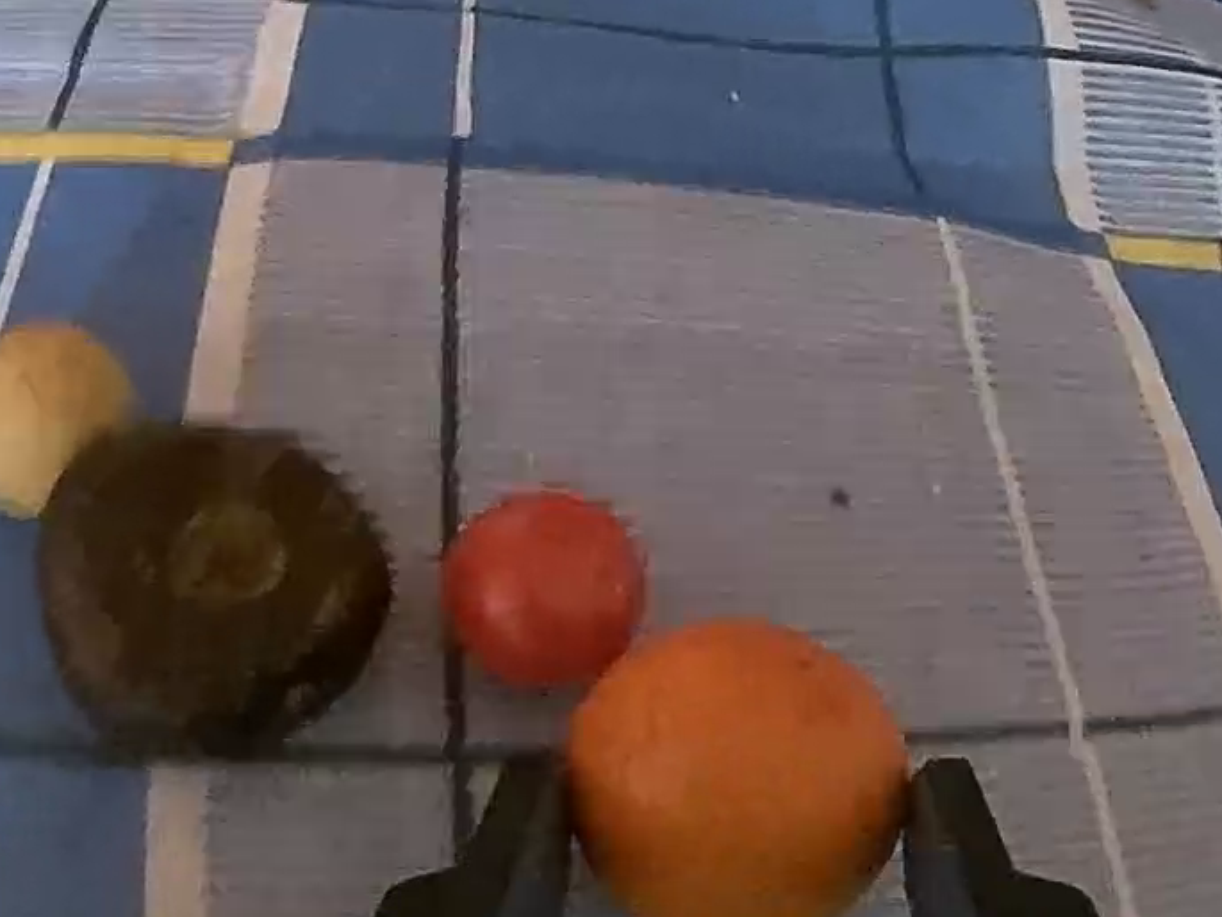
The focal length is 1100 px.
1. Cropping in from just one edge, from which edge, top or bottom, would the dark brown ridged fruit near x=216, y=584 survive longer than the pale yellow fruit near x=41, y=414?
top
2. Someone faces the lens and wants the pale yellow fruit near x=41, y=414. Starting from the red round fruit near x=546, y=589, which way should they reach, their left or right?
right
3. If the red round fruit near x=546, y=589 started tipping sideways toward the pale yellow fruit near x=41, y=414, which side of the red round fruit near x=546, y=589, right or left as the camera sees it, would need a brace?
left
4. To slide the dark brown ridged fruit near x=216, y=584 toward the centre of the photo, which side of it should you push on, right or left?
left
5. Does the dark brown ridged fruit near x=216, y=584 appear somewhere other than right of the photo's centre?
yes
